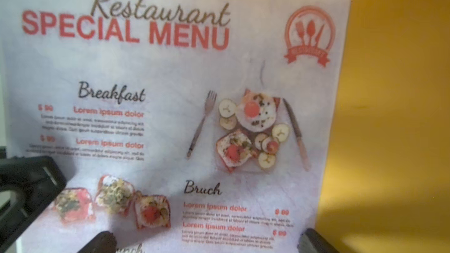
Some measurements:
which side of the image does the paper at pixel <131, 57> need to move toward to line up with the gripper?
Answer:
right
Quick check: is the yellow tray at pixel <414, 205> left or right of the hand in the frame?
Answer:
right
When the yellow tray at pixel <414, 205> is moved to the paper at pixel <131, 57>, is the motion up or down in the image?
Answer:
up
